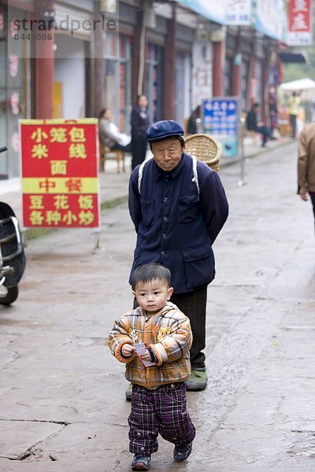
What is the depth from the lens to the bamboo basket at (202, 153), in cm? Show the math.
Edge pixels: (185, 137), (220, 158)
Actual size across the view ≈ 28.0 cm
Size in the image = √((220 − 185)² + (158 − 137)²) = 41 px
Focal length ≈ 1030 px
Depth = focal length × actual size ÷ size in the image = 1030 × 28.0 ÷ 41 = 703.4 cm
